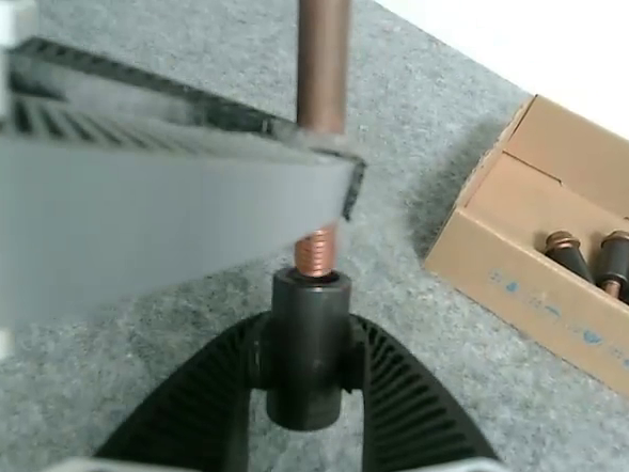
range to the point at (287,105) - 35.2 centimetres
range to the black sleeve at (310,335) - 10.5 centimetres
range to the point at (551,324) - 24.4 centimetres
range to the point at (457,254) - 24.9 centimetres
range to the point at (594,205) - 34.3 centimetres
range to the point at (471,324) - 25.6 centimetres
